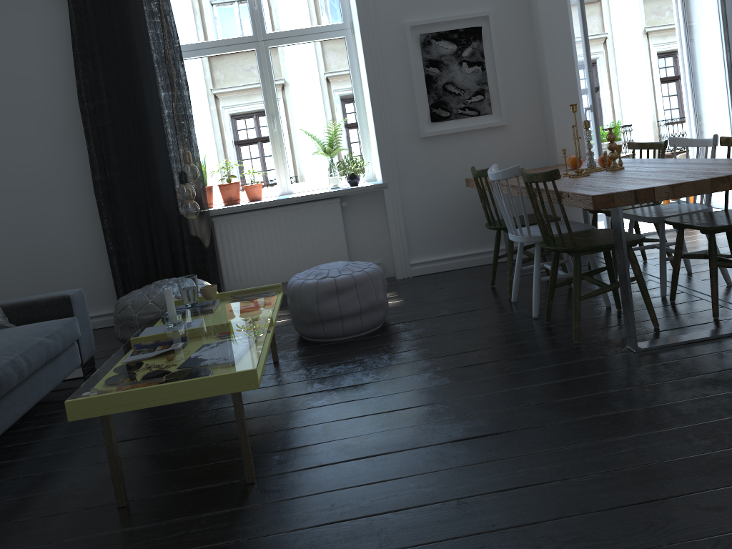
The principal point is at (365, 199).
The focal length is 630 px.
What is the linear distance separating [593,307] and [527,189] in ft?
2.77

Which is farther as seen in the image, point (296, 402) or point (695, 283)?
point (695, 283)

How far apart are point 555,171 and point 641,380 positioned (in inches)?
37.2

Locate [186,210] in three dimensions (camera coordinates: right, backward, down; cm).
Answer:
(-76, -265, 5)

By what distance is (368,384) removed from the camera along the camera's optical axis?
2819 millimetres

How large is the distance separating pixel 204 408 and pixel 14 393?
2.75 ft

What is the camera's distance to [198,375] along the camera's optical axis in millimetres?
8986

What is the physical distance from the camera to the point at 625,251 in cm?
269

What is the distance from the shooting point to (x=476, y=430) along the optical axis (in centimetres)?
221

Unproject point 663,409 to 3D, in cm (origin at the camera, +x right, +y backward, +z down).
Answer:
(102, -217, 73)

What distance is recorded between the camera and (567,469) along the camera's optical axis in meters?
1.89

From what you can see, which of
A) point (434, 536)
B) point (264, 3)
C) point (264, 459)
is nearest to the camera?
point (434, 536)

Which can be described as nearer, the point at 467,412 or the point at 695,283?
the point at 467,412

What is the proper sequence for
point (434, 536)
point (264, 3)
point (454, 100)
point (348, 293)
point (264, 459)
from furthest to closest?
point (264, 3) → point (454, 100) → point (348, 293) → point (264, 459) → point (434, 536)

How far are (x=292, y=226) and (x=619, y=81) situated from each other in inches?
425

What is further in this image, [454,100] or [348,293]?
[454,100]

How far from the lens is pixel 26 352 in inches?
115

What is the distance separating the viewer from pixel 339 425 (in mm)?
2434

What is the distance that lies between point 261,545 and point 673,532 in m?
1.07

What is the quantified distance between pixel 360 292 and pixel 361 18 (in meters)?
2.28

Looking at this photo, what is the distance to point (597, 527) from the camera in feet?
5.25

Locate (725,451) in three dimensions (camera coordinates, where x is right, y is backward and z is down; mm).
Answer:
(1060, -1857, 743)

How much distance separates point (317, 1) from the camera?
527 cm
